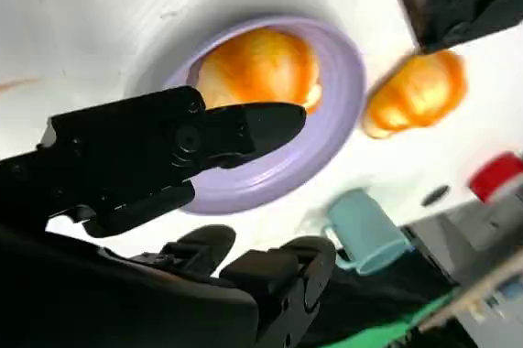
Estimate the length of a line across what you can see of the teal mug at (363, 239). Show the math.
Physical size ~ 11.9 cm
Edge pixels: (333, 200), (385, 266)
Size in pixels = sqrt((385 - 333)**2 + (266 - 200)**2) = 84 px
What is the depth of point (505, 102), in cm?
48.2
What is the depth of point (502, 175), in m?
0.620
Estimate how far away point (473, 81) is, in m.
0.411
